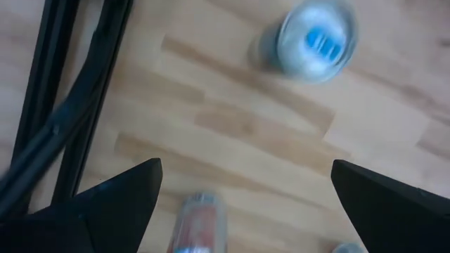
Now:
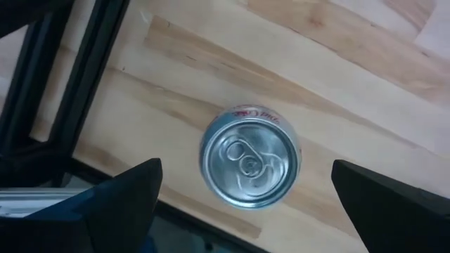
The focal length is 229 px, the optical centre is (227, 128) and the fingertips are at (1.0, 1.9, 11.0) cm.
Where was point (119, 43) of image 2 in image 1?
[93, 154]
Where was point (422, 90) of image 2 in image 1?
[326, 171]
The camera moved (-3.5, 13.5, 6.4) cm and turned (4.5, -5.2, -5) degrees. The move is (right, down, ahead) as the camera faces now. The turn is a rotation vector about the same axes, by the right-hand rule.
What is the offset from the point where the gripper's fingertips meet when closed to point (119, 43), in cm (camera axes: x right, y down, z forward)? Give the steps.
Same point in image 1: (93, 154)
Lens distortion: small
With the camera's turn undone = (93, 154) rotated by (-4.5, 5.2, 5) degrees = (116, 160)
Parallax in y = 160 - 43 = 117 px
Pixels from centre = 160 - 128 = 32 px
Depth = (focal length × move down - pixels from centre × move ahead) / parallax = (229 × 13.5 - 32 × 6.4) / 117 = (3091.5 - 204.8) / 117 = 2886.7 / 117 = 24.7 cm
Right of the camera ≈ -11.7 cm
Down from the camera ≈ -9.3 cm
Offset = (right, down, depth) - fingertips = (-11.7, -9.3, 24.7) - (1.0, 1.9, 11.0) = (-12.7, -11.2, 13.7) cm
If I closed now, would that point be between the fingertips? no
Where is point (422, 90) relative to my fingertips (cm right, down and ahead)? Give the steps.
Same point in image 1: (326, 171)
Lens distortion: small
With the camera's turn undone = (326, 171) rotated by (-4.5, 5.2, 5) degrees = (349, 202)
Parallax in y = 202 - 90 = 112 px
Pixels from centre = 202 - 128 = 74 px
Depth = (focal length × move down - pixels from centre × move ahead) / parallax = (229 × 13.5 - 74 × 6.4) / 112 = (3091.5 - 473.6) / 112 = 2617.9 / 112 = 23.4 cm
Right of the camera ≈ 20.3 cm
Down from the camera ≈ -4.0 cm
Offset = (right, down, depth) - fingertips = (20.3, -4.0, 23.4) - (1.0, 1.9, 11.0) = (19.3, -5.9, 12.4) cm
If I closed now, would that point be between the fingertips? no
